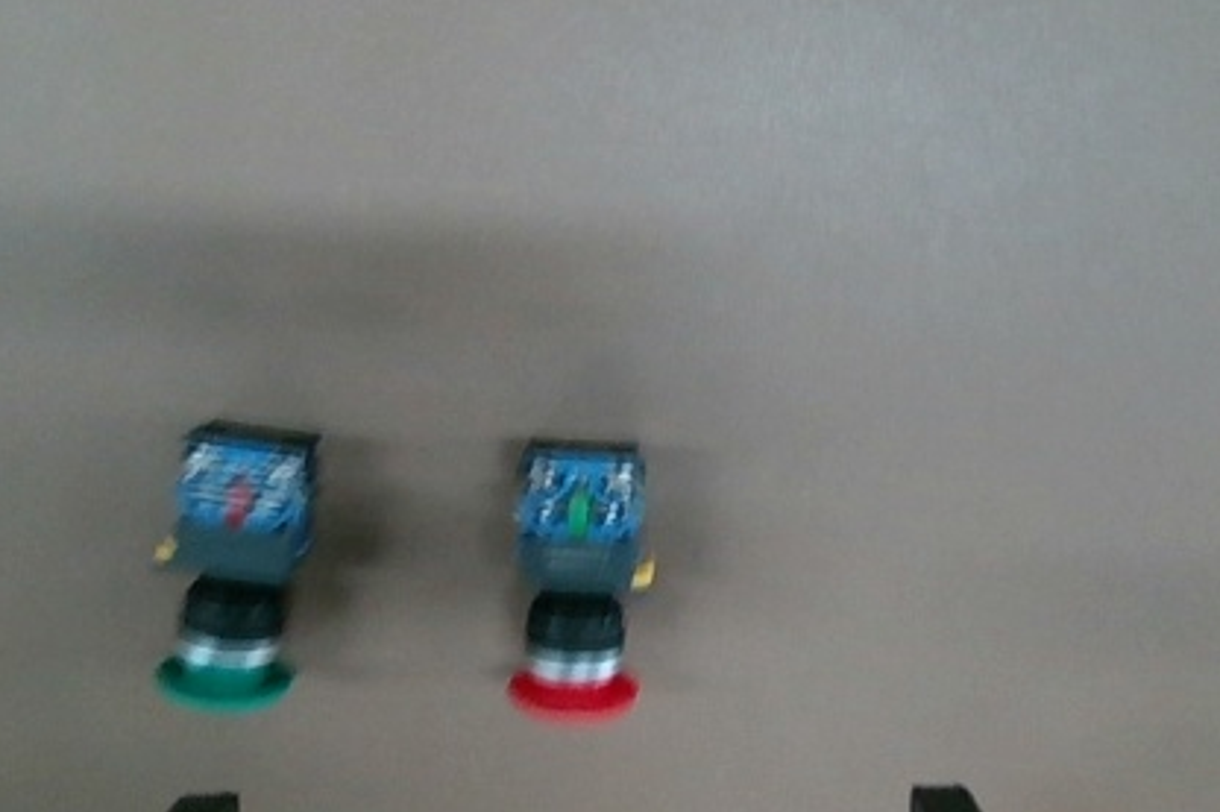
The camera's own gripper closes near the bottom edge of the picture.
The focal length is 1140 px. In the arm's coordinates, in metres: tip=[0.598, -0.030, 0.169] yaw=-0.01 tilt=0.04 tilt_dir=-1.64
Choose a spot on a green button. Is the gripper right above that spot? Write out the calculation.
Green button: pixel (236, 564)
Going straight down, the gripper lands at: (610, 519)
Error right in the picture ~ -0.107 m
Error up in the picture ~ -0.012 m
Picture right, in the arm's axes = (cos(yaw), sin(yaw)) = (cos(-0.01), sin(-0.01)) = (1.000, -0.010)
Picture up, in the arm's axes = (-sin(yaw), cos(yaw)) = (0.010, 1.000)
Move = error right * picture right + error up * picture up = -0.107 * (1.000, -0.010) + (-0.012) * (0.010, 1.000) = (-0.107, -0.011) m
Goal = tip + move = (0.598, -0.030) + (-0.107, -0.011) = (0.491, -0.041) m
Length of the move = sqrt((-0.107)**2 + (-0.011)**2) = 0.108 m
Lined up (within 0.02 m)? 0.108 >= 0.02, so no
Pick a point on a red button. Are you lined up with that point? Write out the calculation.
Red button: pixel (576, 573)
Going straight down, the gripper lands at: (610, 519)
Error right in the picture ~ -0.010 m
Error up in the picture ~ -0.015 m
Picture right, in the arm's axes = (cos(yaw), sin(yaw)) = (cos(-0.01), sin(-0.01)) = (1.000, -0.010)
Picture up, in the arm's axes = (-sin(yaw), cos(yaw)) = (0.010, 1.000)
Move = error right * picture right + error up * picture up = -0.010 * (1.000, -0.010) + (-0.015) * (0.010, 1.000) = (-0.010, -0.015) m
Goal = tip + move = (0.598, -0.030) + (-0.010, -0.015) = (0.588, -0.045) m
Length of the move = sqrt((-0.010)**2 + (-0.015)**2) = 0.018 m
Lined up (within 0.02 m)? 0.018 < 0.02, so yes
